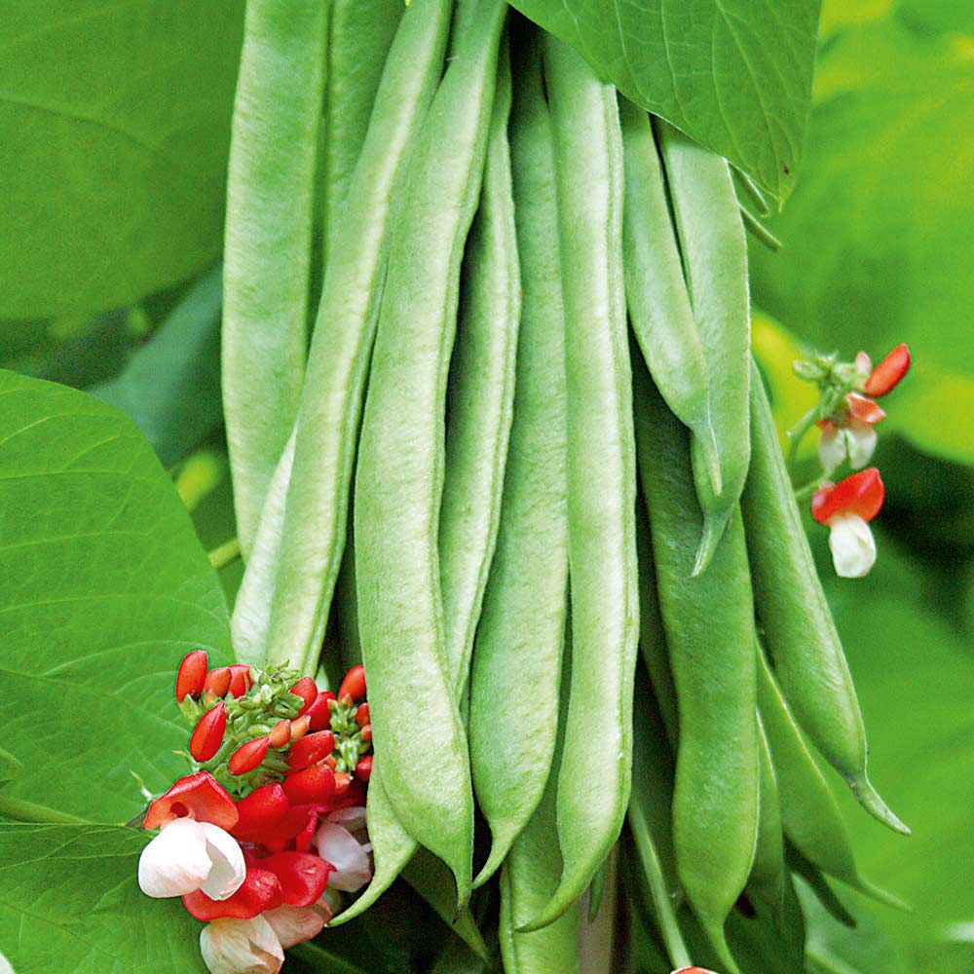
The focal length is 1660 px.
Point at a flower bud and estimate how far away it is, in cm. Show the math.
Location: (191, 861)
Edge pixels: (138, 863), (243, 860)
Size in the image = sqrt((243 - 138)^2 + (863 - 860)^2) = 105 px
True size ≈ 2.6 cm
Distance from the camera = focal length * true size / size in the image = 1660 * 2.6 / 105 = 41.1 cm
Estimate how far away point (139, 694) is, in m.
0.50
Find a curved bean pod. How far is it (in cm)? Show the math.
Location: (591, 470)
Edge pixels: (578, 55), (584, 886)
Size in the image = sqrt((584 - 578)^2 + (886 - 55)^2) = 831 px
True size ≈ 22.8 cm
Distance from the camera = focal length * true size / size in the image = 1660 * 22.8 / 831 = 45.5 cm
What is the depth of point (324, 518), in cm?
47.0
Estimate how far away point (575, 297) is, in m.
0.47
